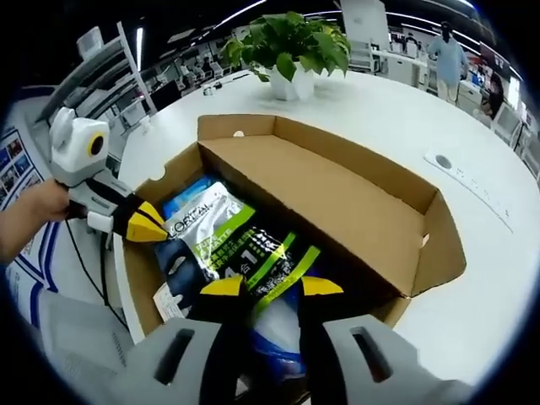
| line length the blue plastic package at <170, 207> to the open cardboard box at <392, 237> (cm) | 27.7 |
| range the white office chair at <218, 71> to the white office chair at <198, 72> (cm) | 150.3 |
